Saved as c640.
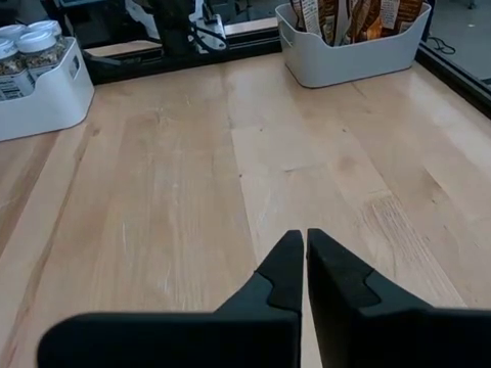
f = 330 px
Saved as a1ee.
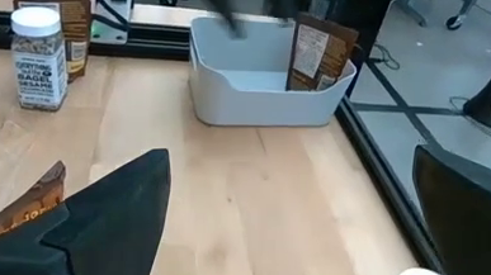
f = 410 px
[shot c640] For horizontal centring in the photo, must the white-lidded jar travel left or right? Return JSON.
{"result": "right"}
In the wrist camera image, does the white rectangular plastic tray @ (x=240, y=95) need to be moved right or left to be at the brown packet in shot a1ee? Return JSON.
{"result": "right"}
